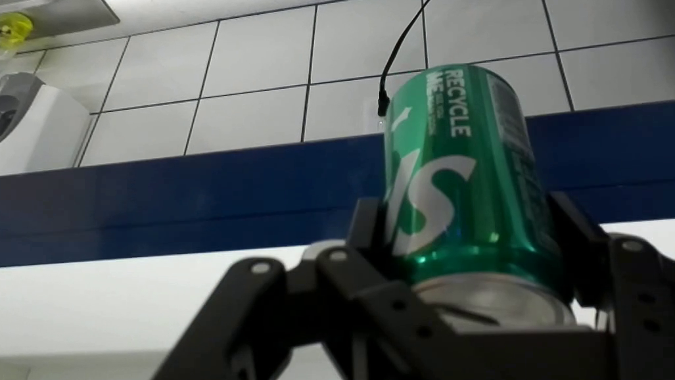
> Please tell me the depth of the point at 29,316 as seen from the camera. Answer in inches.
The depth of the point at 29,316 is 16.9 in.
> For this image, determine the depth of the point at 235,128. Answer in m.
The depth of the point at 235,128 is 0.813 m.
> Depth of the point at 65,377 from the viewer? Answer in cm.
The z-distance from the camera to the point at 65,377 is 63.1 cm.
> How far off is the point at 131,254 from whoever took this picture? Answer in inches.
The camera is separated from the point at 131,254 by 12.1 in.
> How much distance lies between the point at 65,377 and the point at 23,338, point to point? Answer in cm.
The segment joining the point at 65,377 and the point at 23,338 has a length of 15.3 cm.
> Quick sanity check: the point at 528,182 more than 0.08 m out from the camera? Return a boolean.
true
